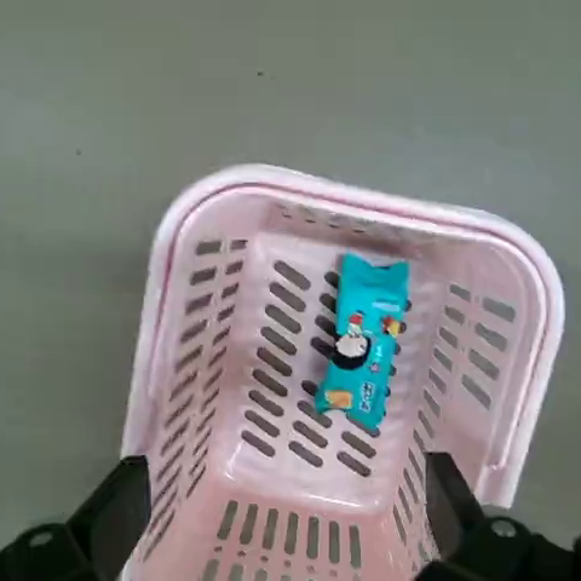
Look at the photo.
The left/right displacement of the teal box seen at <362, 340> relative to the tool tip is 41 mm right.
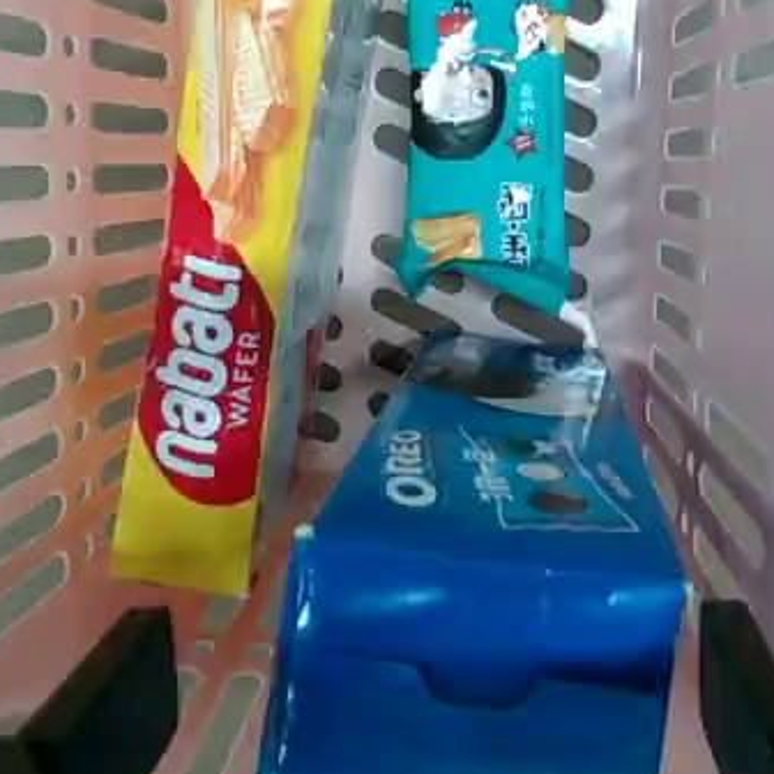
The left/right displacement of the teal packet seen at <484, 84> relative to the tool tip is 6 mm right.
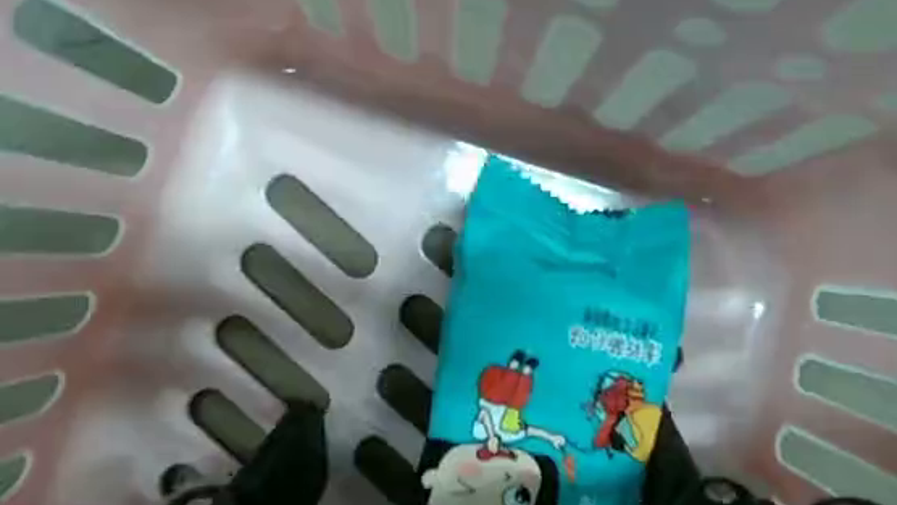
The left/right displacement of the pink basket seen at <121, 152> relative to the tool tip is 73 mm left.
